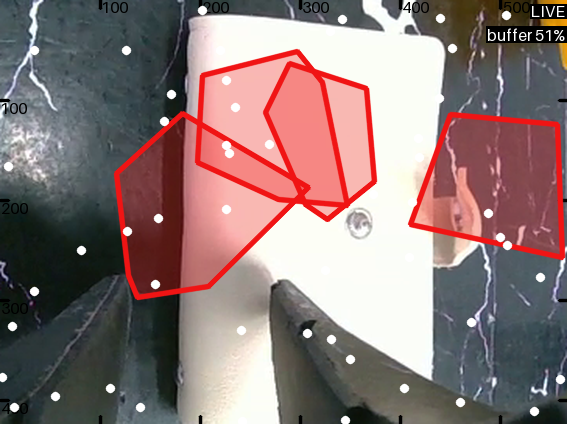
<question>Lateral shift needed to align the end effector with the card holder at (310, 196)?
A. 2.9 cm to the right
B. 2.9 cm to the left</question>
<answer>A</answer>
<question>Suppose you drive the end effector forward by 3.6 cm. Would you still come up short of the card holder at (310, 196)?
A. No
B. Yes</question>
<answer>A</answer>
